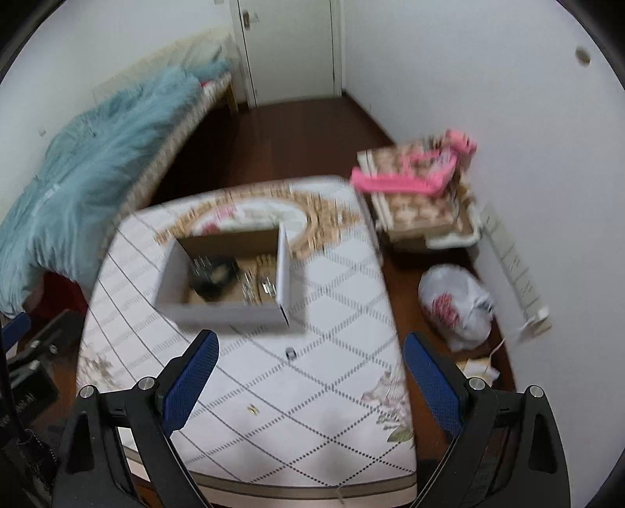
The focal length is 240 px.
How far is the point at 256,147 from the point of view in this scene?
1.433 m

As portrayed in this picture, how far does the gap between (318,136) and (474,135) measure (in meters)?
1.103

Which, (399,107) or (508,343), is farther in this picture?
(399,107)

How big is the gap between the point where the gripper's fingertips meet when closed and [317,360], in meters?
0.179

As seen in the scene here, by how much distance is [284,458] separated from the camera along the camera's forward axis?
218 mm

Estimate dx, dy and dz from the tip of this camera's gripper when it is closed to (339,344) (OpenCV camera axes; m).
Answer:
(0.035, 0.064, 0.169)

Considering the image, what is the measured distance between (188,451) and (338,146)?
1.566 meters

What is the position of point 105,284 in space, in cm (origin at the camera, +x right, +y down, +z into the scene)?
(-43.6, 3.9, 37.0)

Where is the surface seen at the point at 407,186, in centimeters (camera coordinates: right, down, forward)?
(33.9, -27.8, 77.0)

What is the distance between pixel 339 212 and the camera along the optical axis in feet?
1.394

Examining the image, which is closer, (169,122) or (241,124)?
(169,122)

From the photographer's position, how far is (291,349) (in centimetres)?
29.8

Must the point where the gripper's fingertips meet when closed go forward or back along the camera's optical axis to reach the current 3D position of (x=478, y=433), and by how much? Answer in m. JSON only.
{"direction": "back", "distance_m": 0.087}

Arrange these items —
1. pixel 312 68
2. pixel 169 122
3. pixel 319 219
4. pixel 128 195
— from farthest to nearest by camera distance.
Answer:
pixel 312 68 → pixel 169 122 → pixel 128 195 → pixel 319 219

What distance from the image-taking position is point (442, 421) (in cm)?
6.5

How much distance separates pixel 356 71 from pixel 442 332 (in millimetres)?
1958

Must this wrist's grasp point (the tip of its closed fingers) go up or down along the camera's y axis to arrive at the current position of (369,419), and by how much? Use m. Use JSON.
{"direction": "down", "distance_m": 0.147}

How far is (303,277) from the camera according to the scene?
1.169ft

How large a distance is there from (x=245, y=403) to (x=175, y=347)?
0.136 meters

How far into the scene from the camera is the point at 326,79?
1.805m

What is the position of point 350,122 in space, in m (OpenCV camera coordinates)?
(0.298, -1.096, 1.598)

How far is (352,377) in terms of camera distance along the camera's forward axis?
273 millimetres

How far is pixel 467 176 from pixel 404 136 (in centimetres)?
56.7

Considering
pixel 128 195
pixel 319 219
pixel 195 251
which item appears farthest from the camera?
pixel 128 195

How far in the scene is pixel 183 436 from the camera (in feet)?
0.748

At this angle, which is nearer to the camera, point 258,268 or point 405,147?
point 258,268

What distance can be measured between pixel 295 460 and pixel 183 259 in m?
0.332
